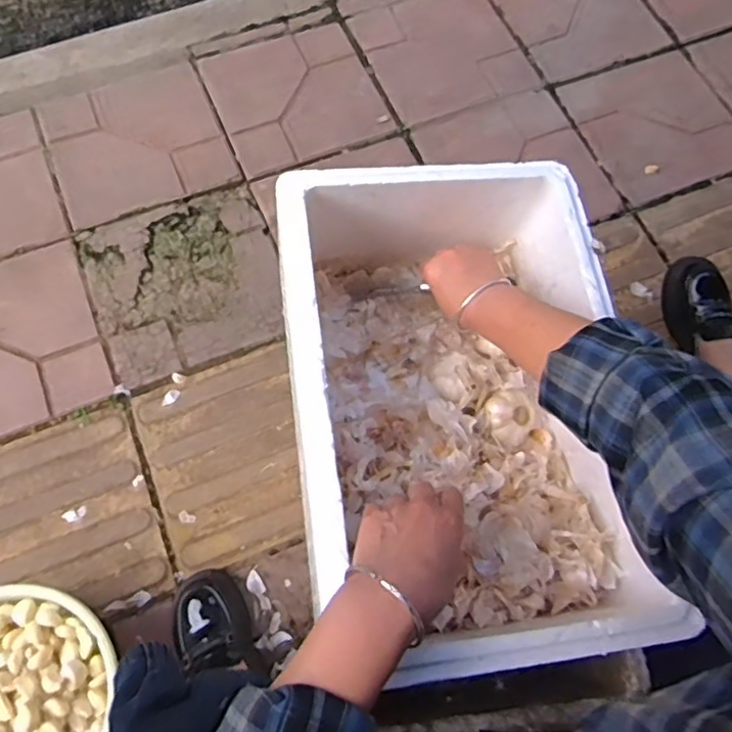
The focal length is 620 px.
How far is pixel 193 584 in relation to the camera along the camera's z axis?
82.6 centimetres

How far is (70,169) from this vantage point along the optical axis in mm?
1079

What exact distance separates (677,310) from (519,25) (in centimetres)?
69.6

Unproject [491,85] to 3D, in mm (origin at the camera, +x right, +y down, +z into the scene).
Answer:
(239, -536, 1178)

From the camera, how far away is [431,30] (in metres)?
1.23

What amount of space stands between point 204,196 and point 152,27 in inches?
16.42

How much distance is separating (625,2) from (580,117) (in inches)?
13.34

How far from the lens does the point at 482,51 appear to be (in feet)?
3.95

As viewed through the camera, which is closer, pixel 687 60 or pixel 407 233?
pixel 407 233

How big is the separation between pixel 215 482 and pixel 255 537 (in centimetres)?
10.0

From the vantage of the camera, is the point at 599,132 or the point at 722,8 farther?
the point at 722,8

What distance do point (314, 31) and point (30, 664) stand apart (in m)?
1.17

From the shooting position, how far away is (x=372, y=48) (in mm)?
1211

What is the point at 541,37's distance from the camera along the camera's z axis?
1.24m

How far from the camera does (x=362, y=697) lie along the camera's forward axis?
0.35 m

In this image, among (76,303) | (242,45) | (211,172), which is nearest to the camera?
(76,303)

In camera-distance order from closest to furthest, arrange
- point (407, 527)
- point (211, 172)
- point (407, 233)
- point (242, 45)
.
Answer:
point (407, 527), point (407, 233), point (211, 172), point (242, 45)

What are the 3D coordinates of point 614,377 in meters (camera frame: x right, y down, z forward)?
(0.175, 0.008, 0.433)

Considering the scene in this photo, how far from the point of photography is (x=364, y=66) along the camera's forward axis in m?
1.20

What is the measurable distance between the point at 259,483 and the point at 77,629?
0.29 m

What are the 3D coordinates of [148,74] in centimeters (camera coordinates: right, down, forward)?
(-41.2, -55.4, 117.0)

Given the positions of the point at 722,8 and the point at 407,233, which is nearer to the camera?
the point at 407,233

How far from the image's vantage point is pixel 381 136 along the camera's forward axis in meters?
1.13
